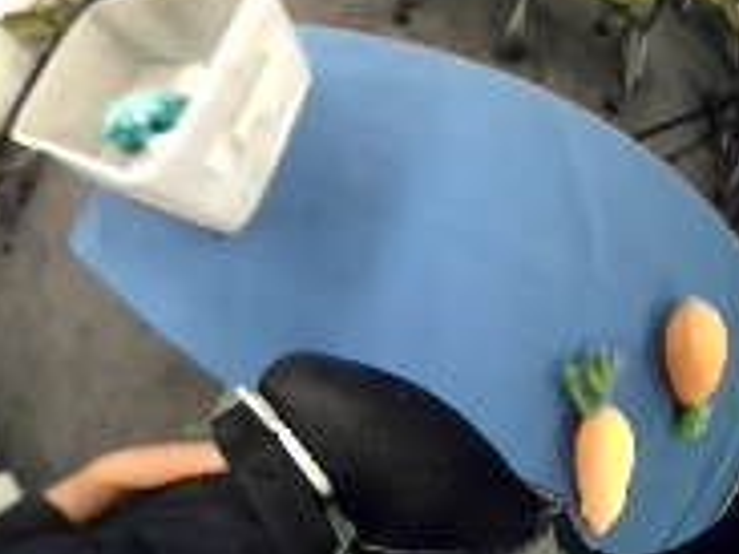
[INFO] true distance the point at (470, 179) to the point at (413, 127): 3.4 inches
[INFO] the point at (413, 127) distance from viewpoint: 13.8 inches
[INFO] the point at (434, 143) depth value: 13.6 inches
